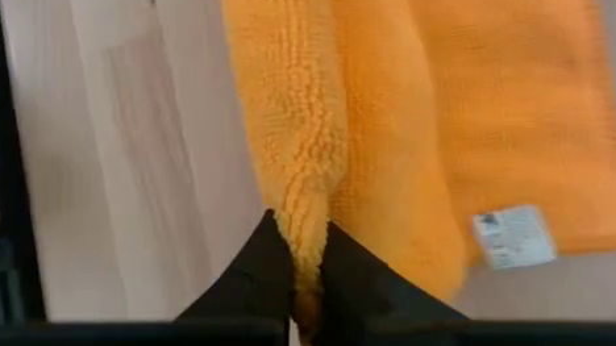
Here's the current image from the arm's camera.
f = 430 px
Prompt: Can the hand, opened 0.5 in, get around the white tag?
Response: No.

Prompt: How far does the white tag lie from the point of view of this shot (inches)?
Response: 6.2 in.

